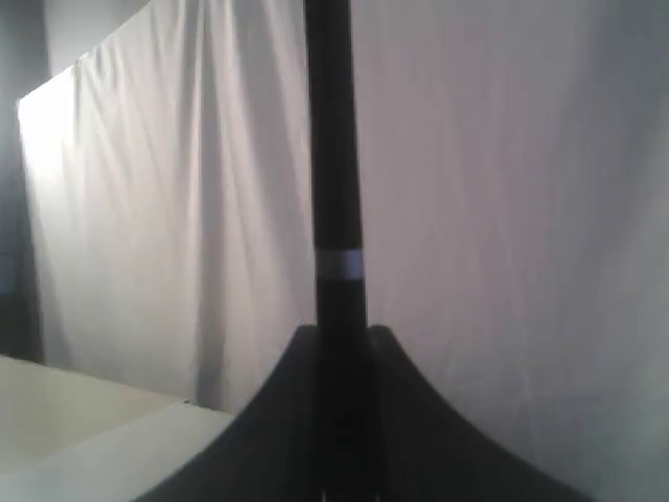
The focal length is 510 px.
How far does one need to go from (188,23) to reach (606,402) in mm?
1054

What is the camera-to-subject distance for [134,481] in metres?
0.759

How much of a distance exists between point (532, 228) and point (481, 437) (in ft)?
2.058

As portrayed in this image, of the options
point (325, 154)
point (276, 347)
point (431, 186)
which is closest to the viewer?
point (325, 154)

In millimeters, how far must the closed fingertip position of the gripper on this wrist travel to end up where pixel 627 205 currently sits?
568

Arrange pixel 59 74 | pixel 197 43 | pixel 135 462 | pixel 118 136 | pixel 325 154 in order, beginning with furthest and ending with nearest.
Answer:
pixel 59 74, pixel 118 136, pixel 197 43, pixel 135 462, pixel 325 154

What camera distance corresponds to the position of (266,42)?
3.162 ft

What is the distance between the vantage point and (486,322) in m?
0.714

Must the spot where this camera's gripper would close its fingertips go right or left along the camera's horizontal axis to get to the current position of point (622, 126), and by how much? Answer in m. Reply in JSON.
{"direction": "right", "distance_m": 0.318}

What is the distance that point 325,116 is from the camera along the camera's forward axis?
3.97 inches

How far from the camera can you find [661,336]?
57.0cm

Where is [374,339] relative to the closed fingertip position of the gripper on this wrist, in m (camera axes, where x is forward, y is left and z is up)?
(-0.007, -0.007, 0.009)

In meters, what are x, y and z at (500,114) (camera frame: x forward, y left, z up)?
(0.670, -0.216, 0.148)

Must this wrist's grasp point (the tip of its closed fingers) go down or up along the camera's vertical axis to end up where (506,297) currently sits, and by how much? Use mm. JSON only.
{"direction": "down", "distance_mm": 58}

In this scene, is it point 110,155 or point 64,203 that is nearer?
point 110,155

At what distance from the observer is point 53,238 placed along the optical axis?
1827 millimetres

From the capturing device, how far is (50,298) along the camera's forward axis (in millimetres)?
1908

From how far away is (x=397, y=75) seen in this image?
0.772 m

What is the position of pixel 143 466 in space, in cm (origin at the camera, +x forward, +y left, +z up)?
(80.2, 29.3, -36.8)

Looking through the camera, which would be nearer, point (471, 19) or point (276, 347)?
point (471, 19)

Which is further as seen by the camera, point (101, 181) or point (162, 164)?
point (101, 181)

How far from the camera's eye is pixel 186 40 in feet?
3.776

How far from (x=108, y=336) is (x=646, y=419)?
1.443 metres

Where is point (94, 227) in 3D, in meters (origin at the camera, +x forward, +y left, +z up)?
(1.592, 0.734, 0.004)

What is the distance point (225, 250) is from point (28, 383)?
0.783 meters

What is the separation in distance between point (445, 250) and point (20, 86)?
1985 millimetres

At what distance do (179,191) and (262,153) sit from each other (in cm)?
33.1
